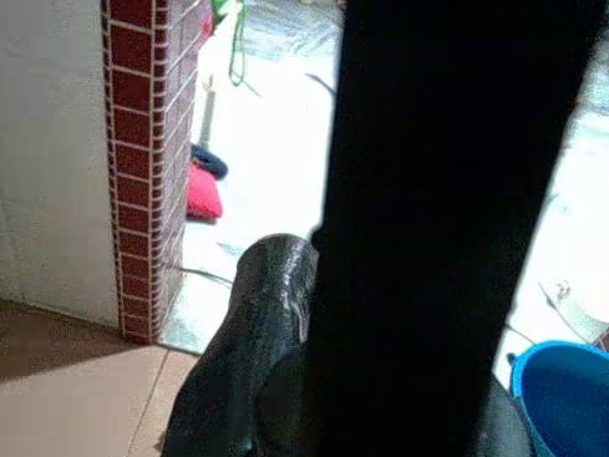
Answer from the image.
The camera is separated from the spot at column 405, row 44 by 4.7 cm.
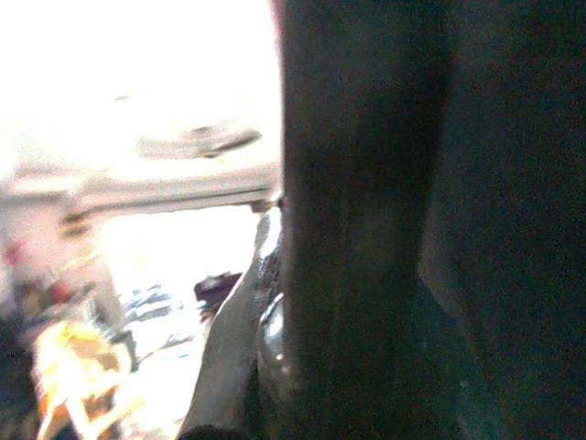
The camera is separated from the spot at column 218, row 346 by 6.2 cm.
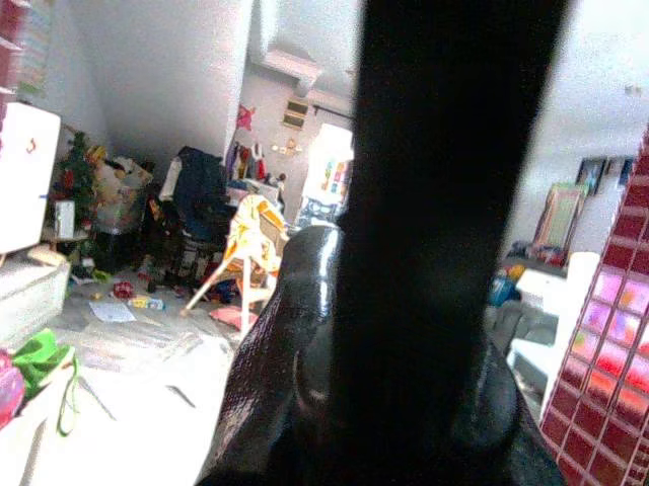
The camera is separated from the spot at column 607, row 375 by 62.8 cm.
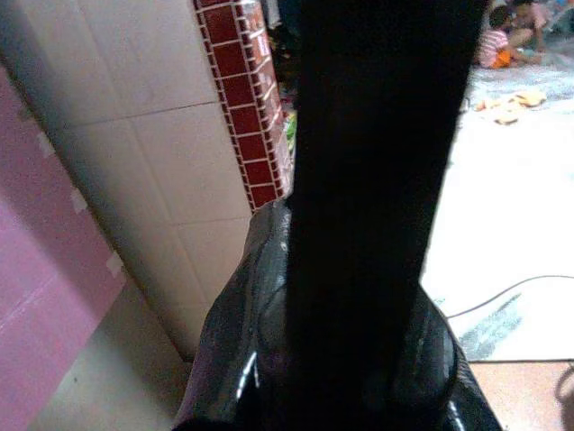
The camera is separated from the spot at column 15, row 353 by 46.9 cm.
